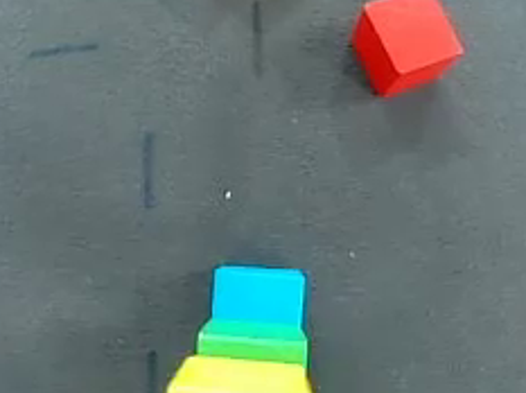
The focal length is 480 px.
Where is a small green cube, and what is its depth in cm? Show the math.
Pixel: (242, 339)
Endpoints: (200, 335), (306, 345)
Span in pixels = sqrt((306 - 200)^2 + (345 - 335)^2) = 106 px
True span: about 2.9 cm
Depth = focal length * true span / span in pixels = 480 * 2.9 / 106 = 13.1 cm
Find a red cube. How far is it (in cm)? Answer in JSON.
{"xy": [407, 46], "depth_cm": 15.0}
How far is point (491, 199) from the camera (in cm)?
17.5
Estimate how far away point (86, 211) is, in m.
0.192
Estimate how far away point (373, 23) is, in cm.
15.1
